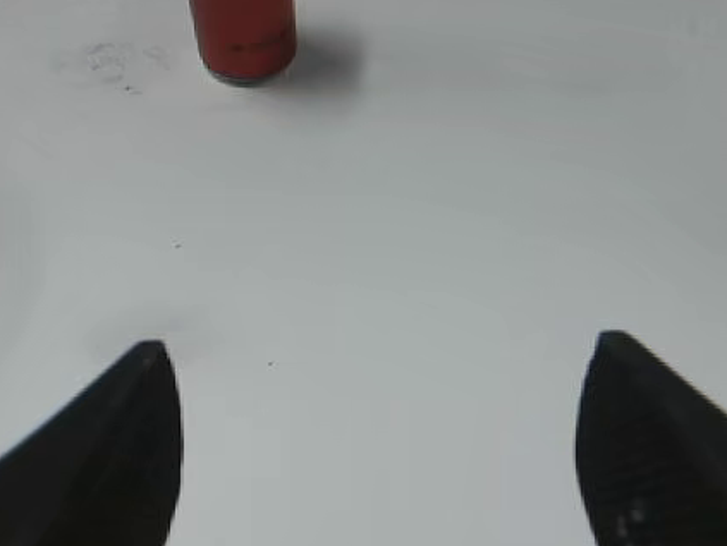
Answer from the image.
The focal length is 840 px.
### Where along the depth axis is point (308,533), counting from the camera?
Depth: 32.9 cm.

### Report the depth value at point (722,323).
Its depth is about 38.0 cm.

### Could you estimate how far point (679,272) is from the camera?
Somewhere near 39.6 cm.

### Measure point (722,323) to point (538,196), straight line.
Just about 10.5 cm.

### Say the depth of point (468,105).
The camera is 45.8 cm from point (468,105).

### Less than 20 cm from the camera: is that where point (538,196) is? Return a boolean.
false

